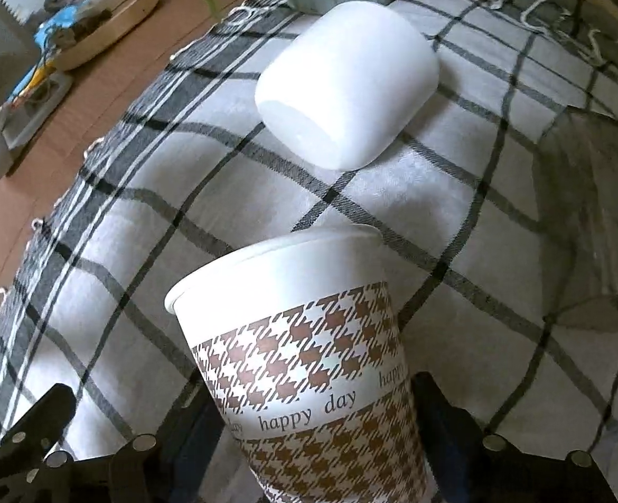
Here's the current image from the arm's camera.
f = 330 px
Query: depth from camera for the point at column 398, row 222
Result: 0.145 meters.
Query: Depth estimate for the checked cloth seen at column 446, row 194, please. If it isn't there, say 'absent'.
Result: 0.147 meters.
